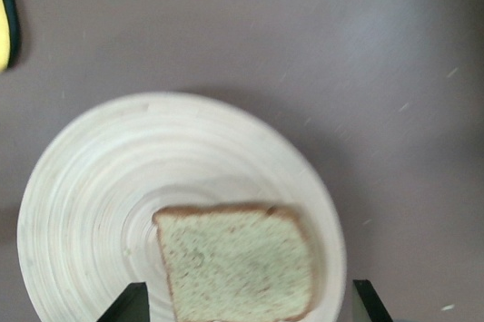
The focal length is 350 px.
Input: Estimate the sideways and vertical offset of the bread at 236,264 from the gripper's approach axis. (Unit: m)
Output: 0.02 to the left, then 0.05 down
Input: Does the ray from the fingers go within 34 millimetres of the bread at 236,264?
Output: No.
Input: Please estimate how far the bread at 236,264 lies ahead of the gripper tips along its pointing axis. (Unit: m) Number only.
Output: 0.14
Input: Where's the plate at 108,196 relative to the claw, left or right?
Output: left
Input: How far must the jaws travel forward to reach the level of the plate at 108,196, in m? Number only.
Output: 0.17
